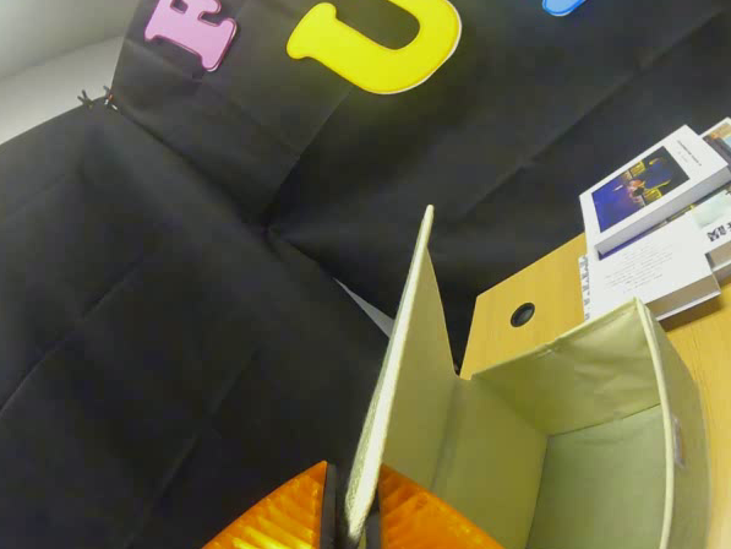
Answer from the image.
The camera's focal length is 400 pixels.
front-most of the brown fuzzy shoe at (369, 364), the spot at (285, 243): not in view
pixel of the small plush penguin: no small plush penguin in this image
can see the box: yes
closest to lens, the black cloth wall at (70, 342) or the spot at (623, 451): spot at (623, 451)
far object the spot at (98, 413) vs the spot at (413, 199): spot at (413, 199)
